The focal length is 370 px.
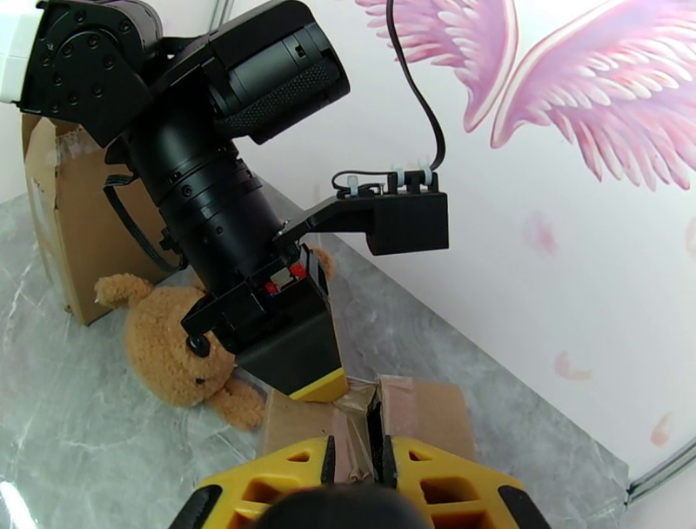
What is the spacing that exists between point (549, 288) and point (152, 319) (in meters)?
0.467

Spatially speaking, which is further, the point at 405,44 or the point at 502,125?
the point at 405,44

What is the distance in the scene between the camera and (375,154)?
0.543 meters

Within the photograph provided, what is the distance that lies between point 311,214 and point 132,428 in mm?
283

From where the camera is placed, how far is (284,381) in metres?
0.194

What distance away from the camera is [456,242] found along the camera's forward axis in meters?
0.512

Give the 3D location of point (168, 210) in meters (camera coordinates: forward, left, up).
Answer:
(0.166, 0.095, 0.027)

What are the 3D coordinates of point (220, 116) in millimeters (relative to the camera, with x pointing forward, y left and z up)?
(158, 65, 71)

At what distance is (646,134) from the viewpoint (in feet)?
0.998

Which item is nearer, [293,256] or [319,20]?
[293,256]

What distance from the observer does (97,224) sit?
28.5 cm

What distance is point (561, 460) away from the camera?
0.404 meters

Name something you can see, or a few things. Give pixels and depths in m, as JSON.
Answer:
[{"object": "box", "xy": [435, 409], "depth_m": 0.222}]

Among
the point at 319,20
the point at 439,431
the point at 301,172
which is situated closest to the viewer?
the point at 439,431

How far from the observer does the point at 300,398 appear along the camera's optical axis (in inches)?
7.92

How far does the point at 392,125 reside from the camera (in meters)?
0.510

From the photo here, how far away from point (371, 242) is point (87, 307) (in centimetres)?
33.7

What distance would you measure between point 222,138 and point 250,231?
0.163 ft
